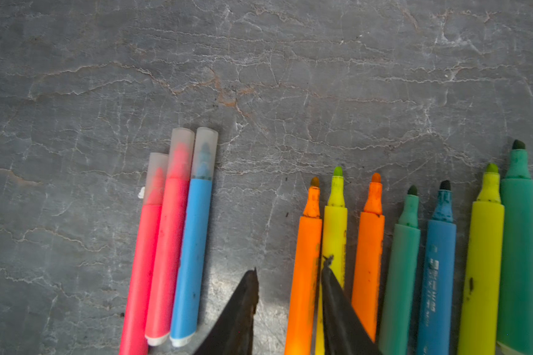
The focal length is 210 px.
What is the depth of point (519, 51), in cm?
15.9
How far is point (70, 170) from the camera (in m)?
0.168
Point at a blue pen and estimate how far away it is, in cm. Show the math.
Position in the image: (184, 318)
Opposite edges: (183, 236), (205, 239)
Span in pixels = sqrt((205 - 183)^2 + (239 - 236)^2) = 22 px
Actual span: about 1.5 cm
Distance from the camera = focal length * actual span / span in pixels = 210 * 1.5 / 22 = 14.3 cm
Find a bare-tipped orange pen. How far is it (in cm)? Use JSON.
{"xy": [370, 242], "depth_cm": 13.0}
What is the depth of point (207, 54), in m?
0.178
